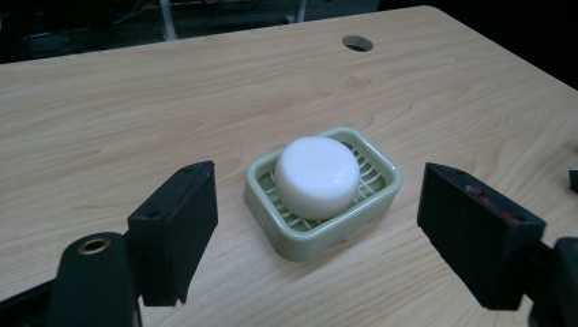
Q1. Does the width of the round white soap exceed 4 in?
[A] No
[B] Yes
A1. [A] No

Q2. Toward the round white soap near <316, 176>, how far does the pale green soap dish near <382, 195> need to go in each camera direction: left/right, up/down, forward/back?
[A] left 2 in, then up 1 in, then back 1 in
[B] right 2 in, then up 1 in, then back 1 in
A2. [A] left 2 in, then up 1 in, then back 1 in

